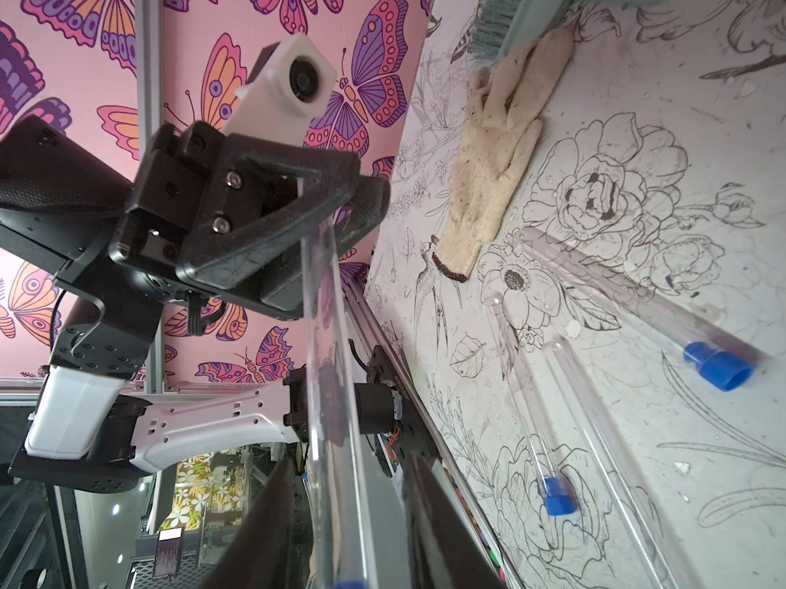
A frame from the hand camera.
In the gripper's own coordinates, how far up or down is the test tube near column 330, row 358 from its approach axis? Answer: up by 1.0 inches
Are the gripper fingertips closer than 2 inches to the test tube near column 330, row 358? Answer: yes
